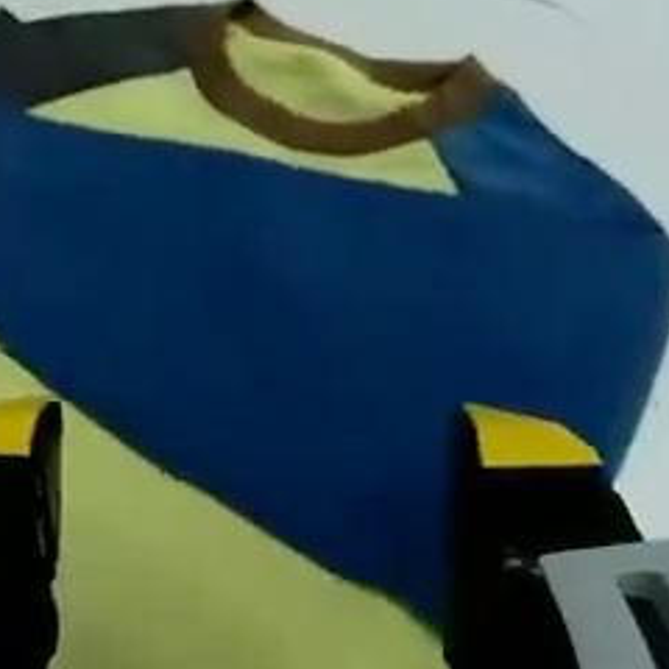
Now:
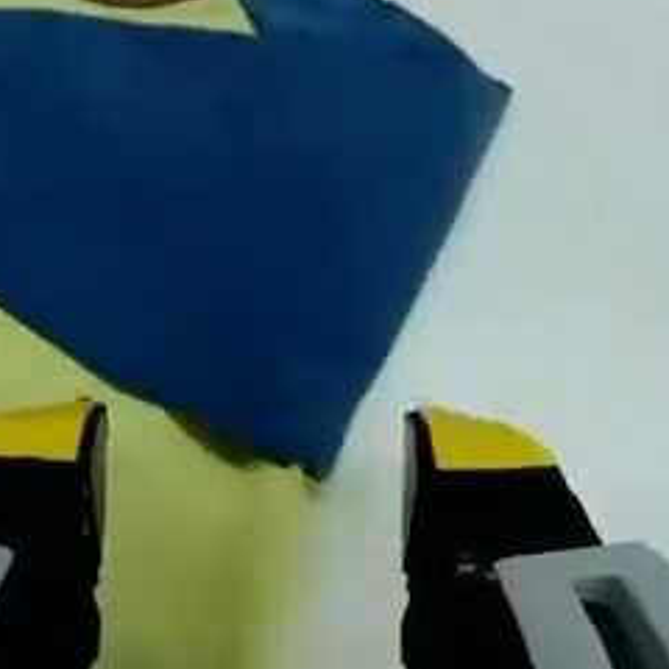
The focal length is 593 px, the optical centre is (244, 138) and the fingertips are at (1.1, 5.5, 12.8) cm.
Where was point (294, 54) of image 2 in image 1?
[501, 222]
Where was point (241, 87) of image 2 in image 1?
[446, 258]
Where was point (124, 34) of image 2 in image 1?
[318, 187]
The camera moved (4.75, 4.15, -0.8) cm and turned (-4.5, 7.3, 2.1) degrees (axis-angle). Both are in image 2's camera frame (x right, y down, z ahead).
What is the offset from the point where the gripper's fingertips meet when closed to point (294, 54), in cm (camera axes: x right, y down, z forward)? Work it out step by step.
Same point in image 1: (501, 222)
Lens distortion: too large to triangulate
Depth by eye ≈ 21.7 cm
Right of the camera = (x − centre x) × depth ÷ focal length = (294 − 244) × 21.7 ÷ 593 = 1.8 cm
Down from the camera = (y − centre y) × depth ÷ focal length = (54 − 138) × 21.7 ÷ 593 = -3.1 cm
Offset = (right, down, depth) − fingertips = (1.8, -3.1, 21.7) − (1.1, 5.5, 12.8) = (0.7, -8.6, 8.9) cm
Between the fingers? no
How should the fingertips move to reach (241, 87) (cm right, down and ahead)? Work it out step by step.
Same point in image 1: (446, 258)
Lens distortion: too large to triangulate
Depth by eye ≈ 20.7 cm
Right of the camera = (x − centre x) × depth ÷ focal length = (241 − 244) × 20.7 ÷ 593 = -0.1 cm
Down from the camera = (y − centre y) × depth ÷ focal length = (87 − 138) × 20.7 ÷ 593 = -1.8 cm
Offset = (right, down, depth) − fingertips = (-0.1, -1.8, 20.7) − (1.1, 5.5, 12.8) = (-1.2, -7.3, 7.9) cm
Between the fingers? no
